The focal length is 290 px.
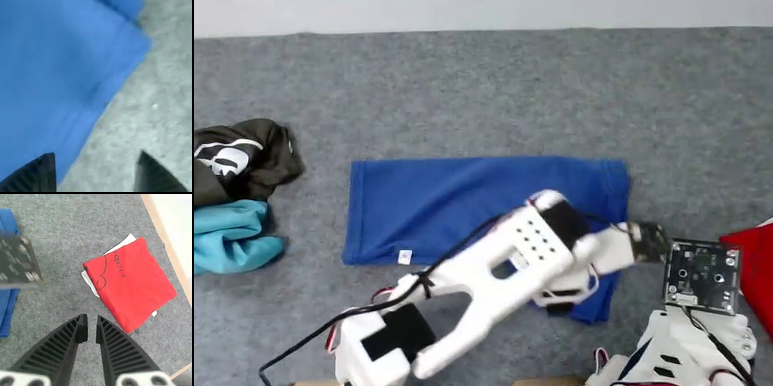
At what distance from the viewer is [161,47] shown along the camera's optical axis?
0.517 feet

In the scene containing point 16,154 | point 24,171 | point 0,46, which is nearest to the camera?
point 24,171

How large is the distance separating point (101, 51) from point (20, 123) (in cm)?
6.4

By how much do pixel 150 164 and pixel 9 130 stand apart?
93 mm

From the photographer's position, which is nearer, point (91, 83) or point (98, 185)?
point (91, 83)

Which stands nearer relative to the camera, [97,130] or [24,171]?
[24,171]

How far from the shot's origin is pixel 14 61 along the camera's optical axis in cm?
15.8

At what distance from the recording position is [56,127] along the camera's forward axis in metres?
0.172

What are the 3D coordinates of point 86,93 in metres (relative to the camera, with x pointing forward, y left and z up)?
(0.165, 0.006, 0.001)

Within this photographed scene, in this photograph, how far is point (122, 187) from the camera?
0.611ft

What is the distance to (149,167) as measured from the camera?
11.5cm

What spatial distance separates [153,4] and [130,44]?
0.022m

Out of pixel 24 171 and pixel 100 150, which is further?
pixel 100 150

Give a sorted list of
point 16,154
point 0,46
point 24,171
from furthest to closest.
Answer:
1. point 16,154
2. point 0,46
3. point 24,171

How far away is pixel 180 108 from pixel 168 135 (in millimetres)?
18

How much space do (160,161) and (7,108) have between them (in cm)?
9.9

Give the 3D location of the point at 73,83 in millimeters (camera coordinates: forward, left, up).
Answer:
(163, 13, 7)

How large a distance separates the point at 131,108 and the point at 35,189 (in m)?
0.081

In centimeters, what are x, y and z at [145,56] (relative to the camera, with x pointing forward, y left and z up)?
(15.9, -2.7, 2.1)

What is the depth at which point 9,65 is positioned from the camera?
0.158 metres

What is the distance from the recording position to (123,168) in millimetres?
182

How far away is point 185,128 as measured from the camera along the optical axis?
0.173 metres

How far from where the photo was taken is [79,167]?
18.1 cm
